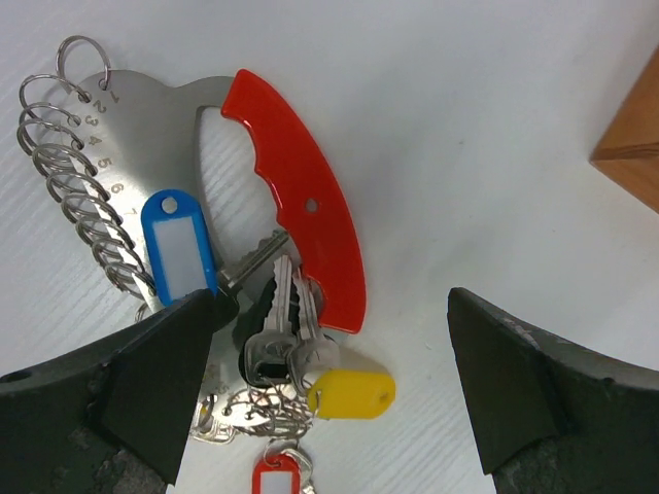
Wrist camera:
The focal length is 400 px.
Question: Approaching the yellow tag located at (351, 393) to sweep it apart from the blue-tagged key located at (177, 239): come at it from the left or right, in camera terms?
Answer: left

Question: Which of the red-tagged key located at (275, 475) or the blue-tagged key located at (177, 239) has the larger y coordinate if y increases downward in the image?
Answer: the red-tagged key

Question: Reading the picture upward from its lower edge, which comes last, the red-tagged key located at (275, 475) or the blue-tagged key located at (177, 239)?
Answer: the blue-tagged key

Question: If this photo were mirrored left-to-right, would the yellow tag located at (351, 393) appear on the left or right of the blue-tagged key located at (177, 239)?
Answer: left

